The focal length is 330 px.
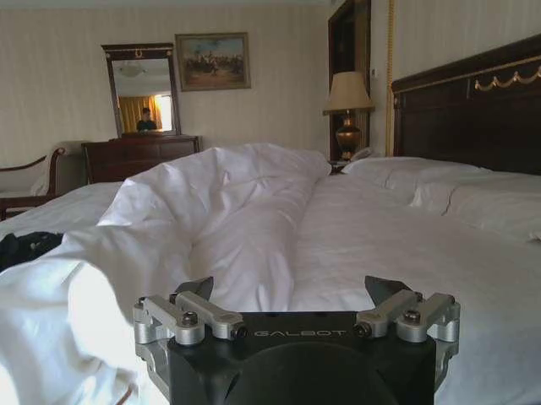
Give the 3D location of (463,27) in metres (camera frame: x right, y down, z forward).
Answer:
(0.960, -0.902, 1.657)

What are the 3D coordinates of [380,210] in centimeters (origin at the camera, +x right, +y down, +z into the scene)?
(41.4, 1.3, 126.6)

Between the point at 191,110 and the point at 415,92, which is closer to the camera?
the point at 415,92

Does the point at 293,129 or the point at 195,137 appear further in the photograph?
the point at 293,129

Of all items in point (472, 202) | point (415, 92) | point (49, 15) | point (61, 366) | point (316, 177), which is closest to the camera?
point (61, 366)

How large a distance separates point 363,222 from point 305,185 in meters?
0.26

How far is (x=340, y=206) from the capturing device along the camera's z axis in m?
1.37

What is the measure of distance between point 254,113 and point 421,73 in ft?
7.21

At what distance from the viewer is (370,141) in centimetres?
285.6

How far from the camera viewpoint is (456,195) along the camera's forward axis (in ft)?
3.63

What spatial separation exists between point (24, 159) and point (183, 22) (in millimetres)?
2294

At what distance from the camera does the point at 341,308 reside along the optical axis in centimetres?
60.2

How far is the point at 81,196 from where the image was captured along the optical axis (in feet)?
5.44

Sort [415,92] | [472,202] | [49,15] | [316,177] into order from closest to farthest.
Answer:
[472,202], [316,177], [415,92], [49,15]

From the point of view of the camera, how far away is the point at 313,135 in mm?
3964

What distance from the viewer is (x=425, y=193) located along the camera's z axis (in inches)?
48.86

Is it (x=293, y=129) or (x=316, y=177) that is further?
(x=293, y=129)

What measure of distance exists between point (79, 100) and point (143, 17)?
112.2 centimetres

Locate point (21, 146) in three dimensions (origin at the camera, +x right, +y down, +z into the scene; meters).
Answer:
(-2.730, -0.664, 3.611)

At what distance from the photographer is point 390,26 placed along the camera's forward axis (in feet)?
7.75

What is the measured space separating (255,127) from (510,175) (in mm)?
2971

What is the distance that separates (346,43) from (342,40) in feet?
0.30

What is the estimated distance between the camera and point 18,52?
3.42 meters
